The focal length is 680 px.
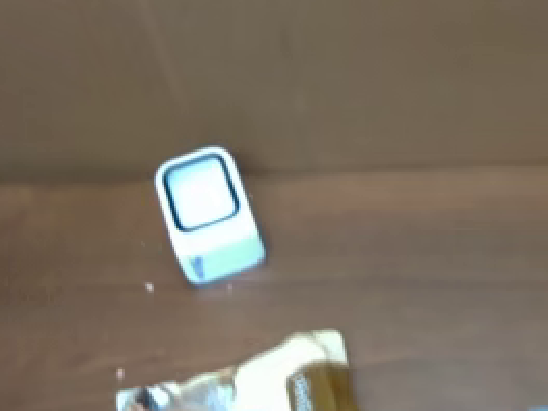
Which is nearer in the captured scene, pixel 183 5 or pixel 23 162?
pixel 183 5

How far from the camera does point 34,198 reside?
0.915m

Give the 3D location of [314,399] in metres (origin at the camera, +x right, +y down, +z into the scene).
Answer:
(0.037, 0.171, 0.591)

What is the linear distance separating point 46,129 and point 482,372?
1.965 ft

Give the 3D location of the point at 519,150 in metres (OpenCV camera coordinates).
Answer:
(0.287, -0.064, 0.761)

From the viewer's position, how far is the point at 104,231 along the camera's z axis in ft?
2.780

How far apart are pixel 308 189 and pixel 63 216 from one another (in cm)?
31.5

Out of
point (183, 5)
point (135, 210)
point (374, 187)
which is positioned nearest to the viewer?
point (183, 5)

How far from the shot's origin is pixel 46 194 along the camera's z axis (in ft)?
3.007

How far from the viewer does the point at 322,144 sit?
0.810m

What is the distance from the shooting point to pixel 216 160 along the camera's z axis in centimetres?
75.7

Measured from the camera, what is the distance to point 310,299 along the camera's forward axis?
716mm

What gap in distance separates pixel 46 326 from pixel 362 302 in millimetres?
351

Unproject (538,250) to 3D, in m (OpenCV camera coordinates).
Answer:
(0.282, 0.047, 0.692)

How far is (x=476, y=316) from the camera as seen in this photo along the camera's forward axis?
65.9cm

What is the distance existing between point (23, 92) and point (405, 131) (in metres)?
0.454

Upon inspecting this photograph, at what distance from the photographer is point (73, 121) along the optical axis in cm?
85.1

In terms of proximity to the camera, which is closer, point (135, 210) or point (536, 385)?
point (536, 385)

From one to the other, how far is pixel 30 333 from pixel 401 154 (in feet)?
1.538

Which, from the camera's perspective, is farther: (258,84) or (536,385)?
(258,84)

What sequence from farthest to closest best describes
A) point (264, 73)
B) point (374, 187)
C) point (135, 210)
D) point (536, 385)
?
1. point (135, 210)
2. point (374, 187)
3. point (264, 73)
4. point (536, 385)

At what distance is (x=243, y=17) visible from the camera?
27.13 inches

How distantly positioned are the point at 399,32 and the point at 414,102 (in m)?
0.095
